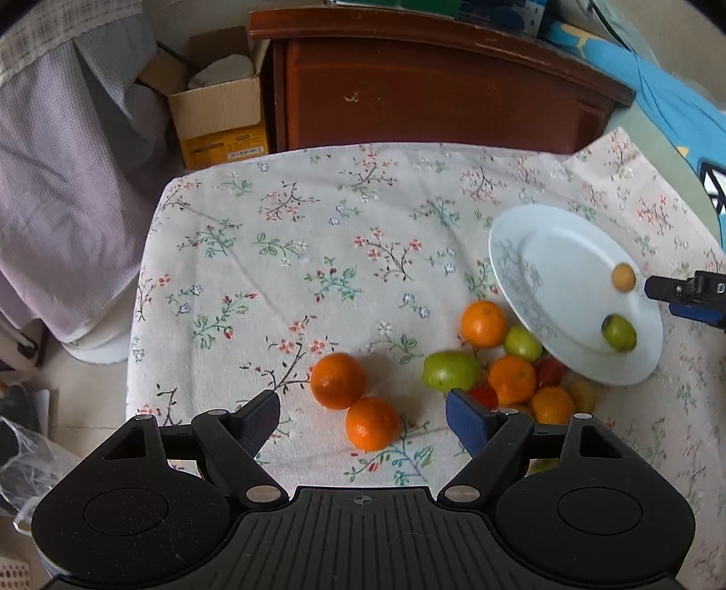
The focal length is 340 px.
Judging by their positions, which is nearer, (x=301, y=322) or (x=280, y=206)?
(x=301, y=322)

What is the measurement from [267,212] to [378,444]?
8.54 inches

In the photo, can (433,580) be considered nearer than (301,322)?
Yes

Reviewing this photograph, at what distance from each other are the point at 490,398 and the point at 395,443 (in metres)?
0.064

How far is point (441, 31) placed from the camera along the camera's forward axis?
8.78 inches

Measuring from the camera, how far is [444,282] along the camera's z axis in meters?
0.254

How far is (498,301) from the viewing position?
0.254 m

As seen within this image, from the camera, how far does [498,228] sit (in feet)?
0.922

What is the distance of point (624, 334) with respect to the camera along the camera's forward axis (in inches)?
8.50

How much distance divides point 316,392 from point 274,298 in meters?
0.086

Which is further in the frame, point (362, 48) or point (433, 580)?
point (362, 48)

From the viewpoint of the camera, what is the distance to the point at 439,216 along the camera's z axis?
29.8 centimetres

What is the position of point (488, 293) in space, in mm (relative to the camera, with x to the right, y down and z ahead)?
(99, -16, 257)

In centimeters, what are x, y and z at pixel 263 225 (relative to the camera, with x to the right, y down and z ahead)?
(-8.6, -7.5, 27.4)

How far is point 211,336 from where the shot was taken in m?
0.212

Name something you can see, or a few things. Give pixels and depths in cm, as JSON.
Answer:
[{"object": "cardboard box", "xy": [218, 114], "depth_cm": 36.1}, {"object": "small brown fruit", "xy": [623, 278], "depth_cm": 26.1}, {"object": "dark wooden cabinet", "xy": [431, 86], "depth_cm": 28.9}, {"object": "white plate", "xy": [567, 254], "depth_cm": 29.0}, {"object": "green fruit", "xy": [618, 332], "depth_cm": 21.9}]

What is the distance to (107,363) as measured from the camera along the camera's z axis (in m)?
0.505

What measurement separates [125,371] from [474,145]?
0.670 m
